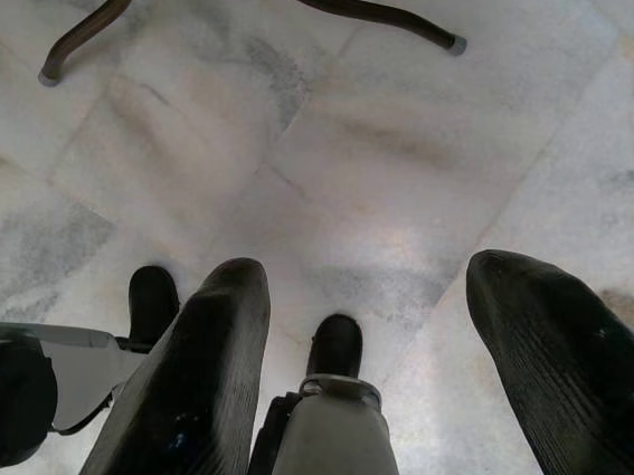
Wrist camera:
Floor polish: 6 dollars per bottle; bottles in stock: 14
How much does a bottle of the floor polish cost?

6 dollars

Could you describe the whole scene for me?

The camera looks down at a pale, marble-like tiled floor with grey and brownish streaks. Two dark, ridged gripper fingers reach in from the bottom, with grey and black equipment parts around them. At the top edge, two curved brown legs with grey tips stand on the tiles.

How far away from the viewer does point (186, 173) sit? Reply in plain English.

The distance between the lens and point (186, 173) is 675 mm.

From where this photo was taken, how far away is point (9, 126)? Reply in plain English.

Point (9, 126) appears at a camera distance of 705 mm.

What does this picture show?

It shows a downward view of a pale marble-like floor, with dark gripper fingers in the foreground and curved brown legs at the top edge.

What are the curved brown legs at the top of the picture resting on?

The pale tiled floor

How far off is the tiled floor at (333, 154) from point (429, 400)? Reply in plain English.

The real-world distance between point (429, 400) and the tiled floor at (333, 154) is approximately 375 mm.

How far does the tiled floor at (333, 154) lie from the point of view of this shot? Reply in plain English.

The camera sees the tiled floor at (333, 154) at a depth of 662 mm.

